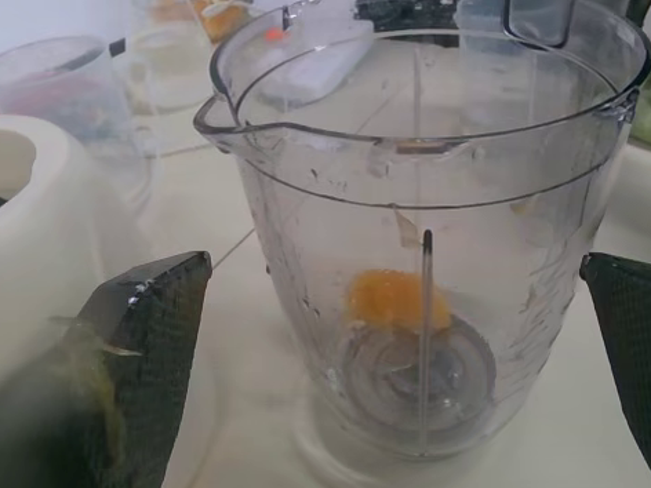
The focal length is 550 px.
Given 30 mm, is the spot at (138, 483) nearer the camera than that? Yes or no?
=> no
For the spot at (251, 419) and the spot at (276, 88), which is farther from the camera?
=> spot at (251, 419)
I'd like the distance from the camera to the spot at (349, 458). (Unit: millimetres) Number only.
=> 251
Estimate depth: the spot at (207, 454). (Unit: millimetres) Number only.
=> 259
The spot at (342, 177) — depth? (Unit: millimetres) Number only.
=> 124
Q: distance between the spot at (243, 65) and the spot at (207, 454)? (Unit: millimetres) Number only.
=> 180
